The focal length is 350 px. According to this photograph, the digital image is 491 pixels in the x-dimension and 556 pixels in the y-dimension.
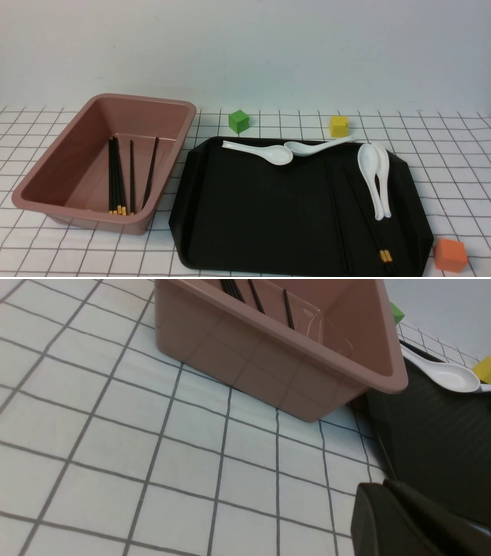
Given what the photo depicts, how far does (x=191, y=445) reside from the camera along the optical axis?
10.16 inches

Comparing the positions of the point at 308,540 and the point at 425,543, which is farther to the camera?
the point at 308,540

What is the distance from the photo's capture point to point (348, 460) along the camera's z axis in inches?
12.74

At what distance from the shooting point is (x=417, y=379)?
1.613ft

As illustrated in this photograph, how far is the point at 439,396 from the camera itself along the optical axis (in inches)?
19.15

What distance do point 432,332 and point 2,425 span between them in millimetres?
697

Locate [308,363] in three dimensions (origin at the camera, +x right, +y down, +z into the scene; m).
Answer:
(0.047, -0.044, 0.266)

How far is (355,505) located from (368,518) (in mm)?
16

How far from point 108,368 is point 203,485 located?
120 millimetres

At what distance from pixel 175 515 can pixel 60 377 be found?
0.13m

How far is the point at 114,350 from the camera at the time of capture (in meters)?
0.29

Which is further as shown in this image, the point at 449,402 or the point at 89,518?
the point at 449,402

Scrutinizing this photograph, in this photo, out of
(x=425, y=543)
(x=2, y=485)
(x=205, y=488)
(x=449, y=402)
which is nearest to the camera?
(x=425, y=543)

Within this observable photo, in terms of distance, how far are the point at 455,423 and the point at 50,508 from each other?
1.514ft

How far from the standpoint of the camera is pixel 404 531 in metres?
0.09

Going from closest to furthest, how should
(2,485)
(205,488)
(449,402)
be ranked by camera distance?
(2,485), (205,488), (449,402)

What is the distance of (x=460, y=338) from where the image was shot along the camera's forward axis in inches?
26.42

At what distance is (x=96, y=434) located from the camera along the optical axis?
23.1 cm

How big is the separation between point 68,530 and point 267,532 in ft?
0.40

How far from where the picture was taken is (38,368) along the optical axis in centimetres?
24.4

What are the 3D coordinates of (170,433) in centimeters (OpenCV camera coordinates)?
(-5.7, 0.8, 25.7)

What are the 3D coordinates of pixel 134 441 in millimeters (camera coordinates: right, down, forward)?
(-78, 14, 240)

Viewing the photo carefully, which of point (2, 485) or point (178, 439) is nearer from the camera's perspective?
point (2, 485)
